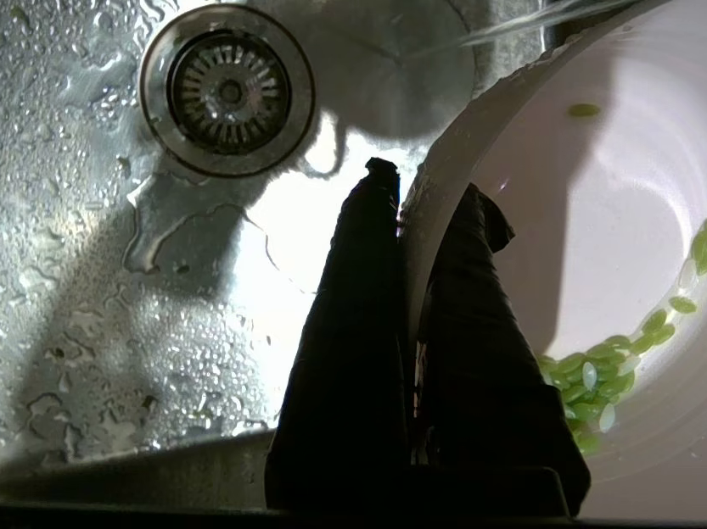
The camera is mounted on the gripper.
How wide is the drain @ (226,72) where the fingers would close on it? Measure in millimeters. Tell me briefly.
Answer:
Around 117 millimeters, I'd say.
